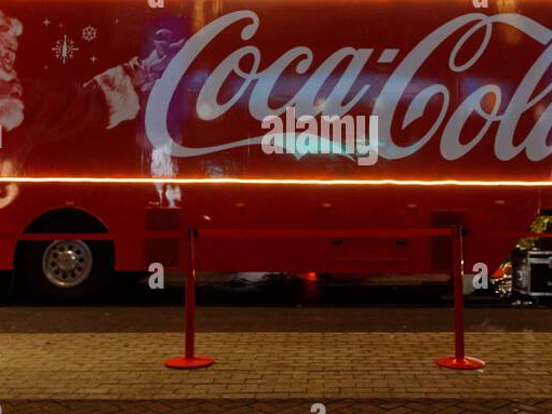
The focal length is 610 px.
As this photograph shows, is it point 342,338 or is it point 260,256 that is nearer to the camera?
point 342,338

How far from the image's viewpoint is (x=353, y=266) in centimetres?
799

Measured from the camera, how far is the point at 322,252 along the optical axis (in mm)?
8085

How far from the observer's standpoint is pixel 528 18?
7.99 meters

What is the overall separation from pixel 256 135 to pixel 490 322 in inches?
154

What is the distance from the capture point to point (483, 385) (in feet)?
15.6

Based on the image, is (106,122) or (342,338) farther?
(106,122)

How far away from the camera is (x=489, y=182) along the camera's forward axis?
7.94 m

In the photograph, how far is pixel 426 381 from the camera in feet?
16.2

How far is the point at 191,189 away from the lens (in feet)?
27.2

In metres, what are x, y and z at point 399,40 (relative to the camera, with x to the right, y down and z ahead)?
(1.71, -2.29, 8.13)

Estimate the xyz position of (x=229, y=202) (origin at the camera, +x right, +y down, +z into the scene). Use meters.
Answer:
(-0.60, -0.07, 8.24)

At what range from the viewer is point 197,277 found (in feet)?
43.4

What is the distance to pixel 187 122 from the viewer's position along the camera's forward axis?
8.30 meters

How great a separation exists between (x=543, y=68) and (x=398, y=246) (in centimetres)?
314

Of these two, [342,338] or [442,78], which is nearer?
[342,338]

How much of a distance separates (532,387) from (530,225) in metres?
3.94

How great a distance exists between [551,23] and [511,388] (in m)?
5.48

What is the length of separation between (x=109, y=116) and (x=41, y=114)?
922 mm

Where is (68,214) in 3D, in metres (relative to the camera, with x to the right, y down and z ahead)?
(-2.80, 0.09, 8.54)

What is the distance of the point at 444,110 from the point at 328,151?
5.45 ft
